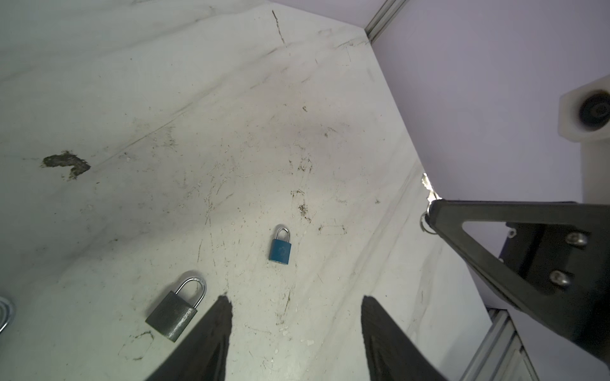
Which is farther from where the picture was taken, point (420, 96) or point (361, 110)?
point (420, 96)

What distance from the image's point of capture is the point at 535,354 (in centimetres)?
46.1

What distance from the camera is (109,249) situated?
19.8cm

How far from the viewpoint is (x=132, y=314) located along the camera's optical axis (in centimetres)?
19.2

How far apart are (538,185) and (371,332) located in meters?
0.536

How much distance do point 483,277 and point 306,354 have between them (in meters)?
0.207

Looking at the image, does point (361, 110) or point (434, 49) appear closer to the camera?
point (361, 110)

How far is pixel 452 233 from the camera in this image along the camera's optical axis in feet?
0.429

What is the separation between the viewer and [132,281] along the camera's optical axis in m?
0.199

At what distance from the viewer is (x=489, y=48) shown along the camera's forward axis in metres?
0.421

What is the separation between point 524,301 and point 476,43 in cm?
51.7

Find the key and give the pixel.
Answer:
(432, 194)

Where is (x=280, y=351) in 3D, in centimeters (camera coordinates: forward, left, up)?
(24.0, 2.1, -17.1)

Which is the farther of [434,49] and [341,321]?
[434,49]

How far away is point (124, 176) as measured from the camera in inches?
8.66

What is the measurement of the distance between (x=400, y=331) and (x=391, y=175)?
0.397 metres

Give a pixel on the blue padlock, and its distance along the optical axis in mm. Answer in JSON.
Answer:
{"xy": [280, 248], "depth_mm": 265}

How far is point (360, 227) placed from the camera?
0.350m

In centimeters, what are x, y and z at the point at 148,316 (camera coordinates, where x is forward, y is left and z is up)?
(19.7, 13.9, -11.0)
